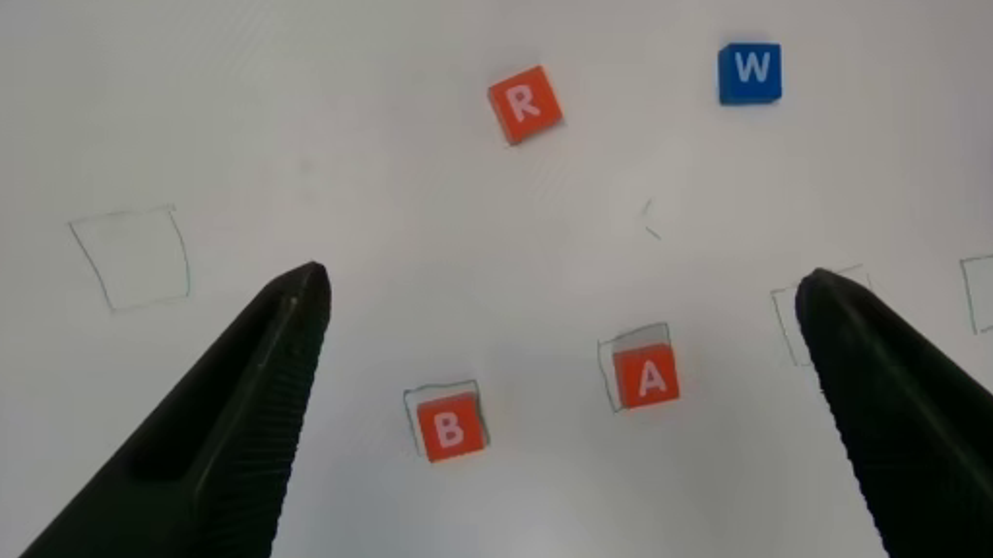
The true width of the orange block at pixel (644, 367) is 3 cm.
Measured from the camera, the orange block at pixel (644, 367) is 34 cm away.
